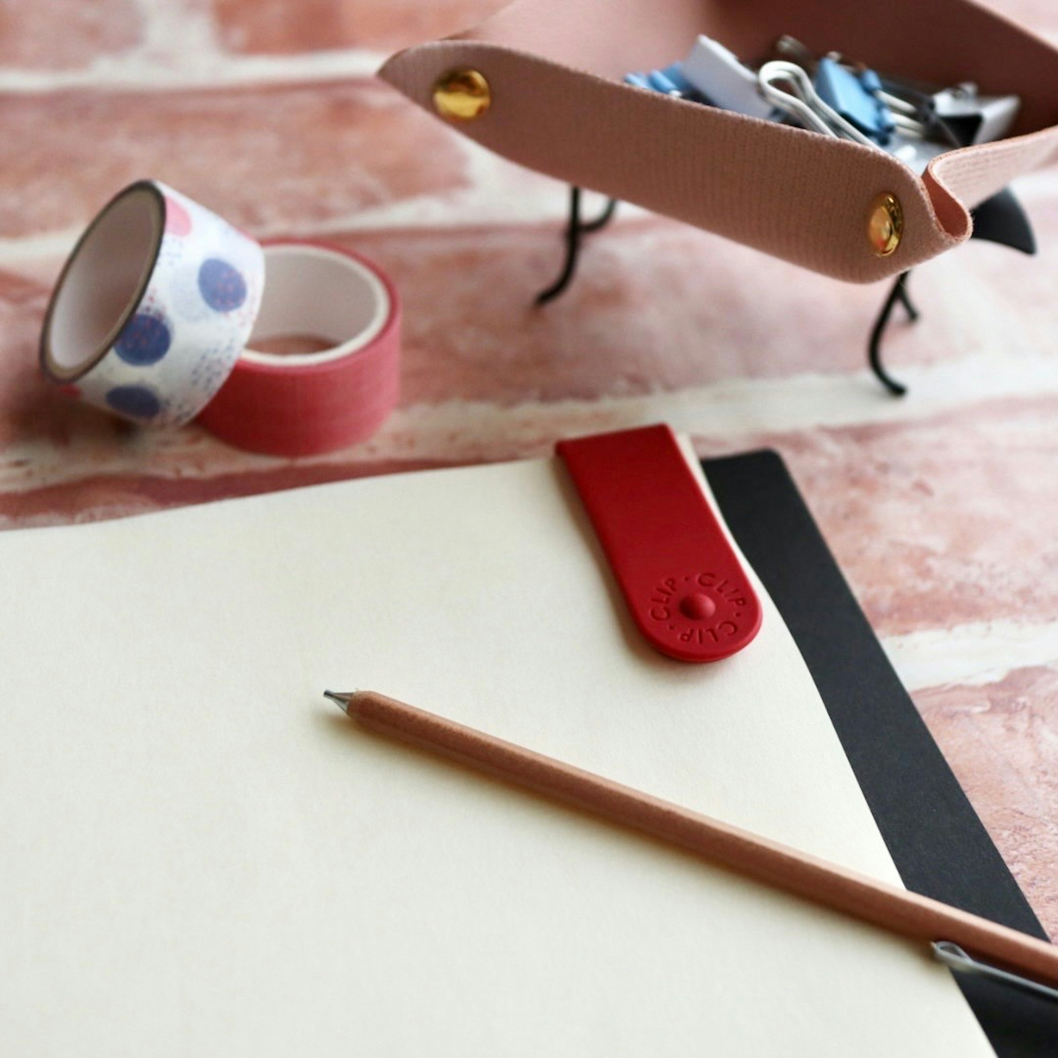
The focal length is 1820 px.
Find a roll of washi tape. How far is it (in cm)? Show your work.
Location: (152, 307)
Edge pixels: (104, 406), (201, 207)
Size in the image = √((201 − 104)² + (406 − 207)²) = 221 px
True size ≈ 3.7 cm
Depth = focal length × true size / size in the image = 1820 × 3.7 / 221 = 30.5 cm
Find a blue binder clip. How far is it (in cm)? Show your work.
Location: (855, 99)
Edge pixels: (819, 60), (890, 134)
Size in the image = √((890 − 819)² + (134 − 60)²) = 103 px
True size ≈ 1.8 cm
Depth = focal length × true size / size in the image = 1820 × 1.8 / 103 = 31.8 cm
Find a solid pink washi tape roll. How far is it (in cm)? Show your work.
Location: (322, 377)
Edge pixels: (271, 453), (360, 256)
Size in the image = √((360 − 271)² + (453 − 256)²) = 216 px
True size ≈ 3.8 cm
Depth = focal length × true size / size in the image = 1820 × 3.8 / 216 = 32.0 cm
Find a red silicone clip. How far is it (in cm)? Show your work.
Location: (663, 543)
Edge pixels: (602, 435), (727, 655)
Size in the image = √((727 − 602)² + (655 − 435)²) = 253 px
True size ≈ 4.1 cm
Depth = focal length × true size / size in the image = 1820 × 4.1 / 253 = 29.5 cm
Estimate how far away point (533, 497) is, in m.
0.30
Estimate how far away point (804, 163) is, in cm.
28.4
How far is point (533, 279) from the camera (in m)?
0.36
